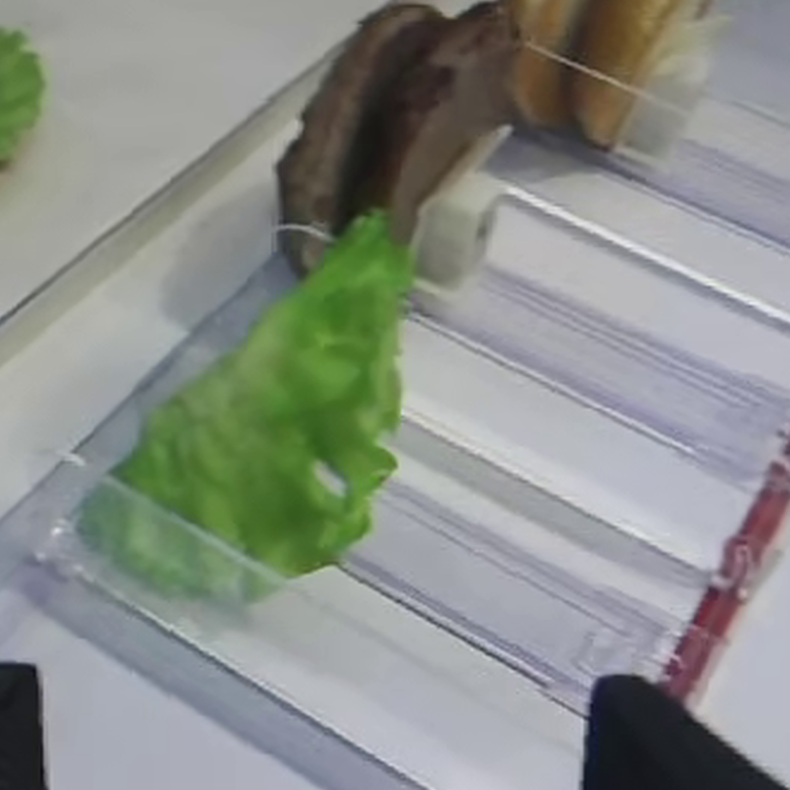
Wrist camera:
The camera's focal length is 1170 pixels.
Prompt: What's the remaining forward stroke to the cabbage at (279, 416)? Measure in centimetres. Round it.
Response: 17 cm

Prompt: Estimate the left/right move needed to align the gripper with the cabbage at (279, 416). Measure in centimetres. Round it.
Response: Left: 1 cm

